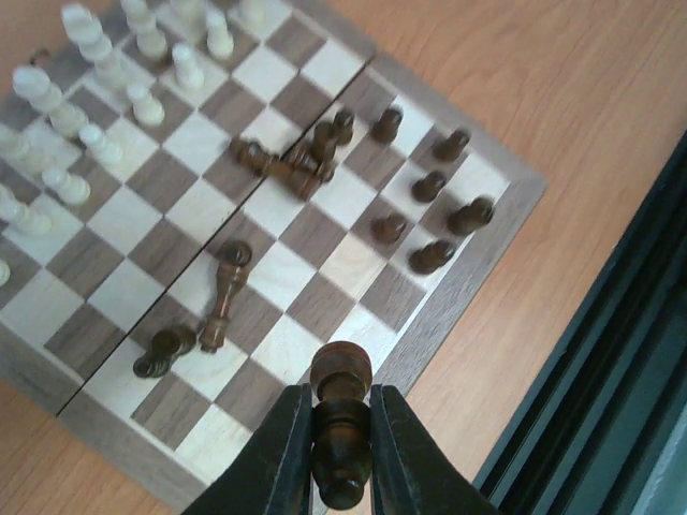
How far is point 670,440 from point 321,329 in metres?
0.254

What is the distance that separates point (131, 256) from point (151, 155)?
0.200 feet

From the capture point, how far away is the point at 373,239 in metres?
0.254

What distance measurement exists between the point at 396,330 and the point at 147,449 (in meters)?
0.148

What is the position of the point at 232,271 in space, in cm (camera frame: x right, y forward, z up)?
(-5.6, 22.1, -0.7)

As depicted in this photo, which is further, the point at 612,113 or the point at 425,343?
the point at 612,113

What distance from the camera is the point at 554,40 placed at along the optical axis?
0.328 metres

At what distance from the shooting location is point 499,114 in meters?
0.310

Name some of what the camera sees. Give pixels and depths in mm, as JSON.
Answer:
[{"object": "black rail", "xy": [612, 376], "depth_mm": 287}]

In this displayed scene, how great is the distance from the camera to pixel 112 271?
0.752 feet

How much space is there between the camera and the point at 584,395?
291mm

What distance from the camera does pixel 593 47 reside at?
1.090 ft

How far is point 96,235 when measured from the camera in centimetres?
23.1

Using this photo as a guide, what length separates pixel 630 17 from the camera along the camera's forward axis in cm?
34.2

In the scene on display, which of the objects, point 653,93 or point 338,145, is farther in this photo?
point 653,93

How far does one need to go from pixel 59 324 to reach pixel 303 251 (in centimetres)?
13.6

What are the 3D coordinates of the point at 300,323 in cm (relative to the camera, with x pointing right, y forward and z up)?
(-2.2, 23.9, -3.6)

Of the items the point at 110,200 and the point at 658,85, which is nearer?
the point at 110,200
